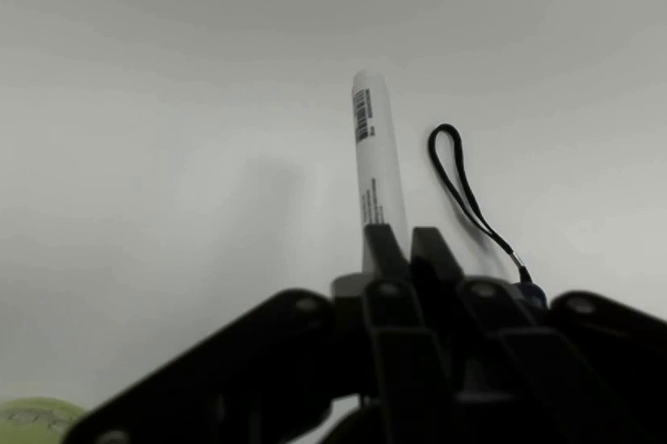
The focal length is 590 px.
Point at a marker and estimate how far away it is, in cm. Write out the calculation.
Pixel: (380, 185)
Endpoints: (357, 167), (397, 161)
Apparent size = √((397 - 357)² + (167 - 161)²) = 40 px
Physical size ≈ 1.4 cm
Distance from the camera = focal length · physical size / apparent size = 590 · 1.4 / 40 = 20.6 cm
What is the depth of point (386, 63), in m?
0.35
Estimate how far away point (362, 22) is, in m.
0.35
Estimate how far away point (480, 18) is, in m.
0.37
